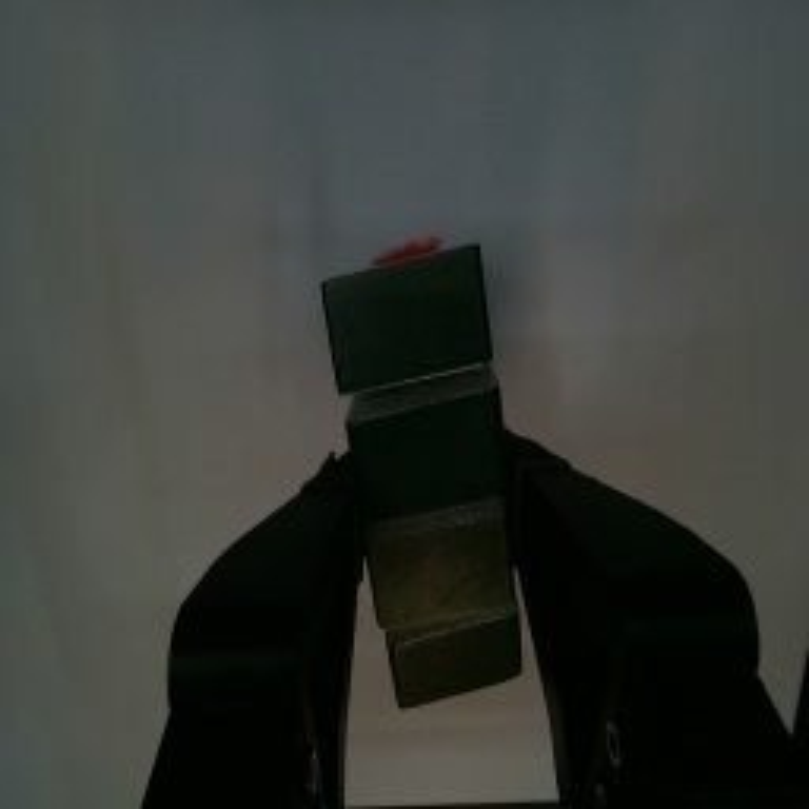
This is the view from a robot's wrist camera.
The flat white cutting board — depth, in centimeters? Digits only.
16.7
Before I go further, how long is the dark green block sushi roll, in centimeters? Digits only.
3.7
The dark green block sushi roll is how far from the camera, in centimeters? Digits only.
11.4
